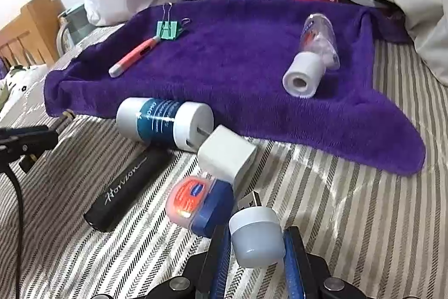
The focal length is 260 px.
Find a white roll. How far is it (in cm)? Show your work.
Position in the image: (302, 78)
Endpoints: (289, 67), (319, 82)
Apparent span = sqrt((319 - 289)^2 + (82 - 67)^2) = 34 px
Physical span: about 2.6 cm
Distance = focal length * physical span / apparent span = 260 * 2.6 / 34 = 19.9 cm
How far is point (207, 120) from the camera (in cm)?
18.3
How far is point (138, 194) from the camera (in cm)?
17.6
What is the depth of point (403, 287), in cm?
12.0
